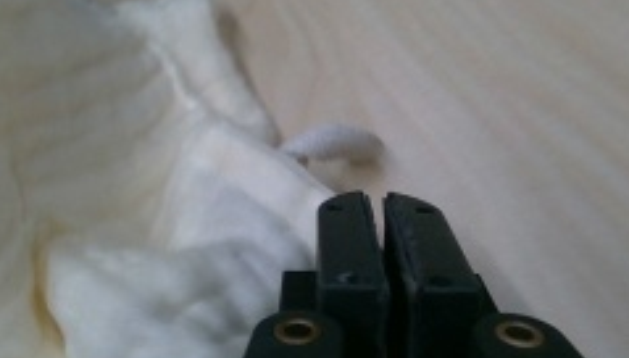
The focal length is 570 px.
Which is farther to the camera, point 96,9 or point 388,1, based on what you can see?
point 388,1

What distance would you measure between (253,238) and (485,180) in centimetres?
5.7

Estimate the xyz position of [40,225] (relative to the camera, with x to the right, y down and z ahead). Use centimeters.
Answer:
(-5.4, 0.9, 11.1)

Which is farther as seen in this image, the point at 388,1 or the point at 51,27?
the point at 388,1

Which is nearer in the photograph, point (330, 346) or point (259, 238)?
point (330, 346)

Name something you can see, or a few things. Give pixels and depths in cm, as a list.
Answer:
- small white tag (332,143): 12.3 cm

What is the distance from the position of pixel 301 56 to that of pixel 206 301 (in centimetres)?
8.4

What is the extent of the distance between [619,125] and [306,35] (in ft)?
0.278

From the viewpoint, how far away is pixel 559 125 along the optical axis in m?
0.137

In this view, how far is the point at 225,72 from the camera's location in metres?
0.145

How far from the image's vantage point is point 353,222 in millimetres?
93

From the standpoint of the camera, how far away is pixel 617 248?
11.9 centimetres

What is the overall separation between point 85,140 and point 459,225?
8.3 centimetres

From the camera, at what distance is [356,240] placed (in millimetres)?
88

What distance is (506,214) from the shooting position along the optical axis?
12.7cm

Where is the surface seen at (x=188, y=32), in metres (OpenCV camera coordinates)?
(-0.033, -0.038, 0.151)

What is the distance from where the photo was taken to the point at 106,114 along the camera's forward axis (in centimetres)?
12.9

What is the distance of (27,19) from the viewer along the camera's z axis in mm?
109
